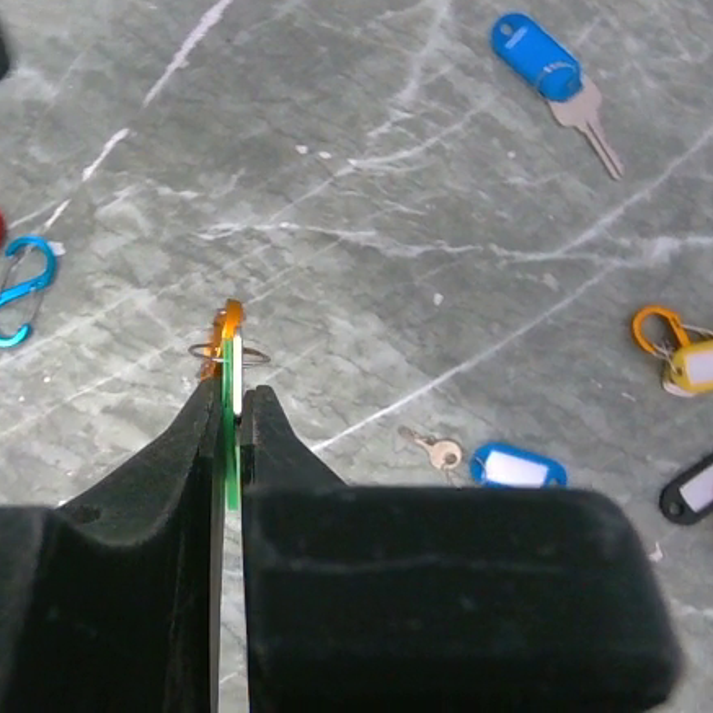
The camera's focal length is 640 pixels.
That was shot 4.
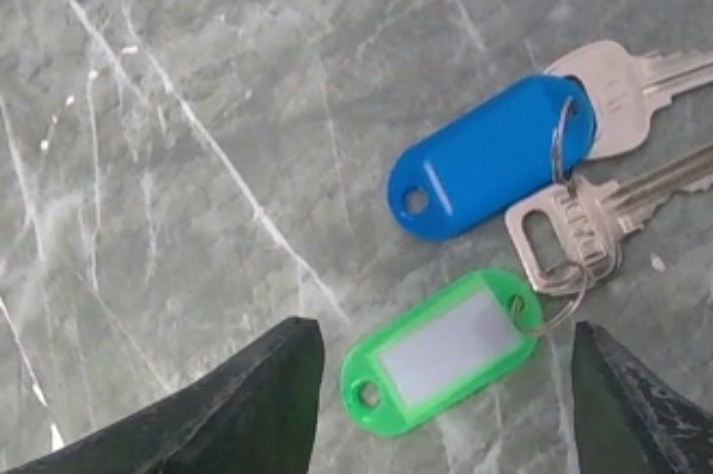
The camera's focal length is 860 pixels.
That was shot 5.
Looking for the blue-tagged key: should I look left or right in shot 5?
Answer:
Right.
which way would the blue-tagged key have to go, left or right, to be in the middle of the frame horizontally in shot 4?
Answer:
Left.
